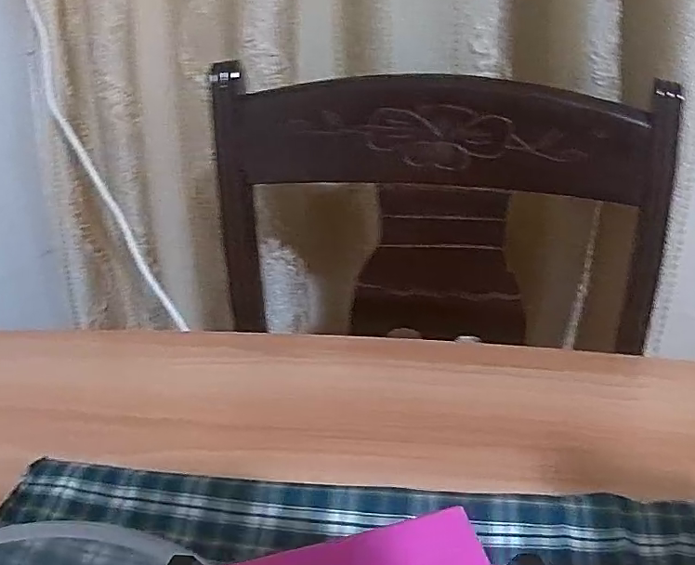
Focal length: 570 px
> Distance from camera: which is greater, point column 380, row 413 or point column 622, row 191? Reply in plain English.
Point column 622, row 191 is farther.
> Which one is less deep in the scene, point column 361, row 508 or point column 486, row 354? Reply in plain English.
Should be point column 361, row 508.
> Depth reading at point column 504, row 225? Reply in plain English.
About 46.8 cm.
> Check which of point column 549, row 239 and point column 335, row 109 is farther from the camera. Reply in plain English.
Point column 549, row 239 is the more distant one.
